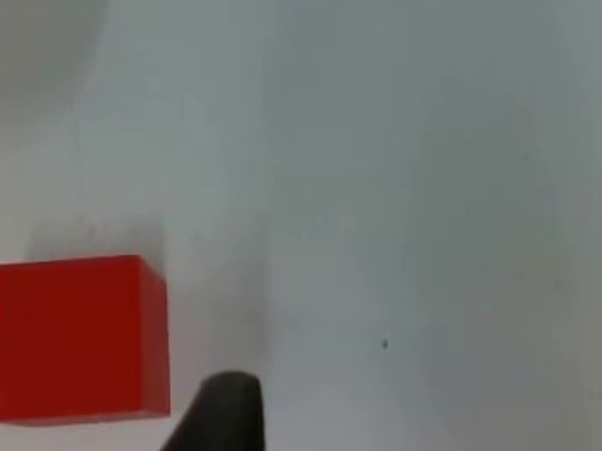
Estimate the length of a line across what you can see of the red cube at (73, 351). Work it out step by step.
Physical size ≈ 4.8 cm
Edge pixels: (71, 260), (76, 420)
Size in pixels = √((76 − 71)² + (420 − 260)²) = 160 px
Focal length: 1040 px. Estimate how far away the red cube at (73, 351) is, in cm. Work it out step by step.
Distance = focal length × physical size / size in pixels = 1040 × 4.8 / 160 = 31.2 cm
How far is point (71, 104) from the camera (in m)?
0.40
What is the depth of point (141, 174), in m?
0.39
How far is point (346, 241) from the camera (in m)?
0.38
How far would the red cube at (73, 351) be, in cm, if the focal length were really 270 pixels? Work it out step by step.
Distance = focal length × physical size / size in pixels = 270 × 4.8 / 160 = 8.1 cm
